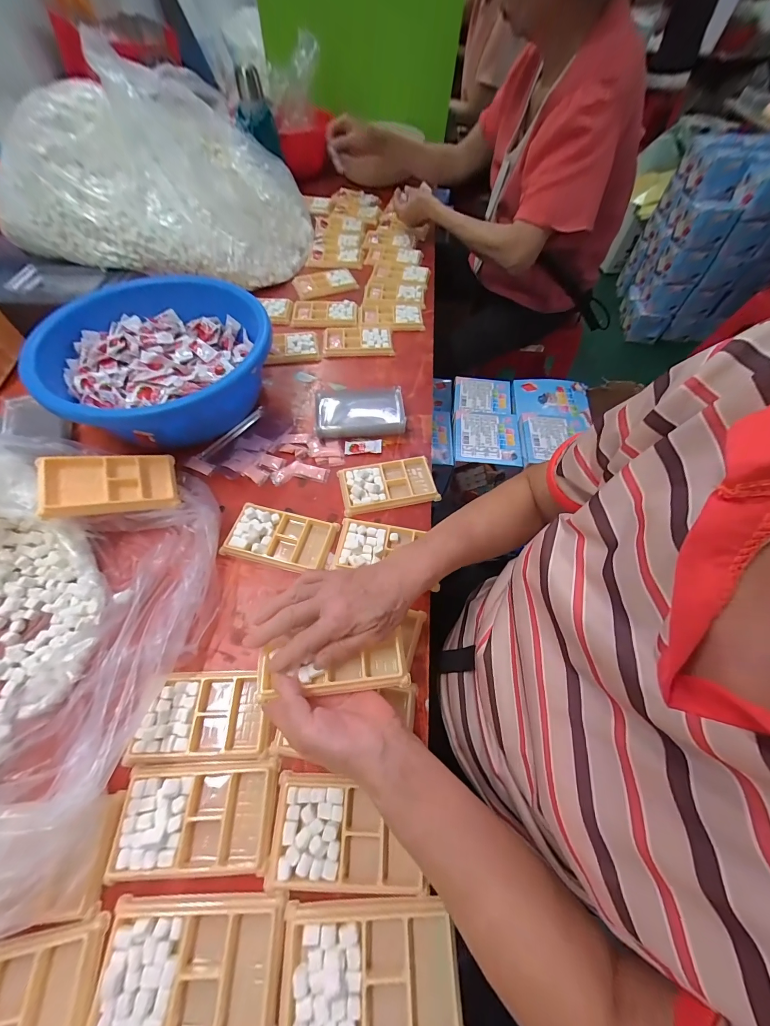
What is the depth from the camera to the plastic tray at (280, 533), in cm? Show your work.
Edges: (232, 527), (330, 551)
Physical size parallel to the image plane ≈ 13.3 cm
Apparent size = √((330 - 232)² + (551 - 527)²) = 101 px
Focal length ≈ 340 px
Depth = focal length × physical size / apparent size = 340 × 13.3 / 101 = 44.8 cm
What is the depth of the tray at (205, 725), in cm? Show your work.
Edges: (127, 748), (271, 739)
Physical size parallel to the image plane ≈ 14.8 cm
Apparent size = √((271 - 127)² + (748 - 739)²) = 144 px
Depth = focal length × physical size / apparent size = 340 × 14.8 / 144 = 34.9 cm
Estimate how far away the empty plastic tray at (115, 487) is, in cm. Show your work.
Edges: (37, 488), (176, 483)
Physical size parallel to the image plane ≈ 17.7 cm
Apparent size = √((176 - 37)² + (488 - 483)²) = 139 px
Depth = focal length × physical size / apparent size = 340 × 17.7 / 139 = 43.3 cm
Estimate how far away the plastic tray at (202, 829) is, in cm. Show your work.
Edges: (117, 826), (274, 816)
Physical size parallel to the image plane ≈ 14.1 cm
Apparent size = √((274 - 117)² + (826 - 816)²) = 157 px
Depth = focal length × physical size / apparent size = 340 × 14.1 / 157 = 30.5 cm
